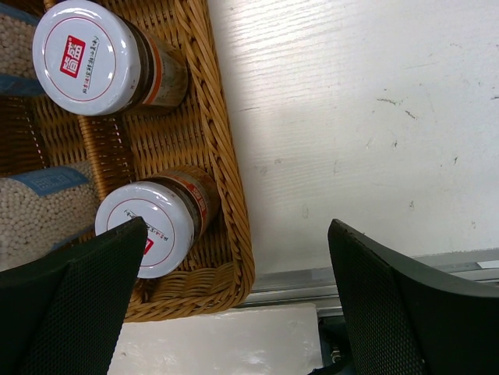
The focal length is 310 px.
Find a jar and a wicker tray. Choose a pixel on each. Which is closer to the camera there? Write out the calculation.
Jar: pixel (99, 66), depth ~ 16.9 cm
Wicker tray: pixel (127, 148), depth ~ 27.3 cm
Comparison: 16.9 < 27.3
Closer to the camera: jar
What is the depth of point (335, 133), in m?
0.259
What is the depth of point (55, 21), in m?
0.166
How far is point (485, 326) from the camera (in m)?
0.052
